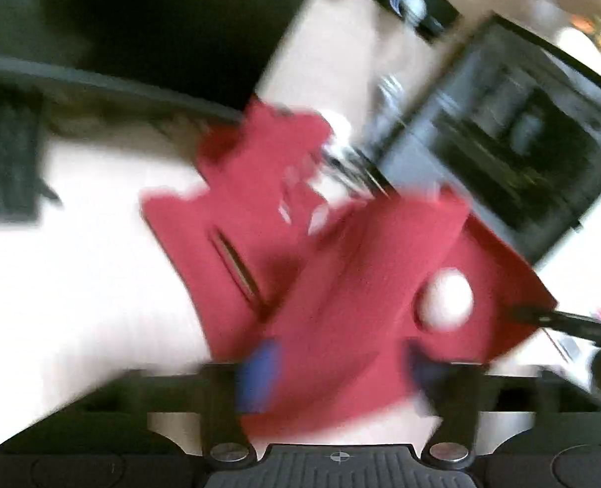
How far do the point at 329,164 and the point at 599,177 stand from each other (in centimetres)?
44.8

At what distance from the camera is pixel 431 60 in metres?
0.629

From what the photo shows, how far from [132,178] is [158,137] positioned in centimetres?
10.5

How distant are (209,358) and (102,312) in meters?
0.085

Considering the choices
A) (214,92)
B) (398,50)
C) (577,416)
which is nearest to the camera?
(577,416)

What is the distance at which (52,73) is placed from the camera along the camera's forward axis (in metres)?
0.237

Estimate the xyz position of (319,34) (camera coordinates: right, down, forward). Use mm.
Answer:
(23, -331, 524)

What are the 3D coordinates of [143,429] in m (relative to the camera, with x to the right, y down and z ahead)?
(-0.033, 0.037, 0.064)

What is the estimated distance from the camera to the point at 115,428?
63mm

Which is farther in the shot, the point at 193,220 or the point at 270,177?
the point at 270,177

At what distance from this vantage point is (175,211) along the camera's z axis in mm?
329

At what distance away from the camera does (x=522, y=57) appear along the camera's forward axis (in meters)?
0.465

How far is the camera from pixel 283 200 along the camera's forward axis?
414mm

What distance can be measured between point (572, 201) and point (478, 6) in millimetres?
428

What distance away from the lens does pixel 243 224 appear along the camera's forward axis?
367 millimetres

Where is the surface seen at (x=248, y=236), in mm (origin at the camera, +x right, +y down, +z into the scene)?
(-50, -8, 360)

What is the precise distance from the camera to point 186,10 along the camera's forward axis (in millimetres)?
262

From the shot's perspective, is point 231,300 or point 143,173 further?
point 143,173

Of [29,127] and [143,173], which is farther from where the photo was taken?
[143,173]

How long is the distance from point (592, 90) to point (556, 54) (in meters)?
0.083

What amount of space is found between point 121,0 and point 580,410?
35.8 centimetres

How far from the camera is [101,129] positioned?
382 millimetres

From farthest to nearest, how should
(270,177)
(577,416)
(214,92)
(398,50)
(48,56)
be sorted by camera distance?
(398,50)
(270,177)
(214,92)
(48,56)
(577,416)
